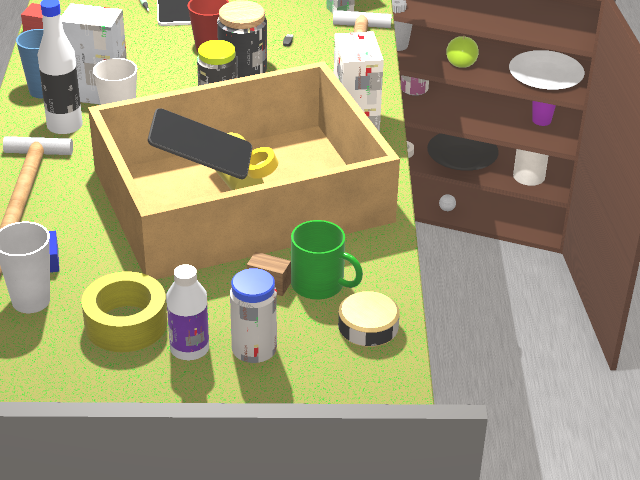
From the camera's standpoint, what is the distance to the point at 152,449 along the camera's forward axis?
137.0 cm

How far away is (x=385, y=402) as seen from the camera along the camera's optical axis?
1.764 m

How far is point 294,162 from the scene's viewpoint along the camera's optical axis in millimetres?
2184

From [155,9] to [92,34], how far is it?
37.3 cm

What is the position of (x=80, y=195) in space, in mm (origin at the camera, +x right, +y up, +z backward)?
(-379, 70, -2109)

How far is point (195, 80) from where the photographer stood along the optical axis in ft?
7.814

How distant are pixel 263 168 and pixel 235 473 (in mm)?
722

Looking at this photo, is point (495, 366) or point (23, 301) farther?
point (495, 366)

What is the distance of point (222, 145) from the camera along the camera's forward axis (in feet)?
6.656

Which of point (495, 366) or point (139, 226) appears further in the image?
point (495, 366)

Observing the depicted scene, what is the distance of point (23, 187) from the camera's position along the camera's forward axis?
208.2 centimetres

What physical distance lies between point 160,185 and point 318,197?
29.5cm

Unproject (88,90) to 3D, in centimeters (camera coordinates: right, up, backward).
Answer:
(-39.9, 25.8, -230.0)

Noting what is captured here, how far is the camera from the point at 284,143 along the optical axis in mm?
2227

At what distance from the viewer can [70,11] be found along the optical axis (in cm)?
225.0

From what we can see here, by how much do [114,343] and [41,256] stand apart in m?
0.157

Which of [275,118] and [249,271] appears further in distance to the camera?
[275,118]
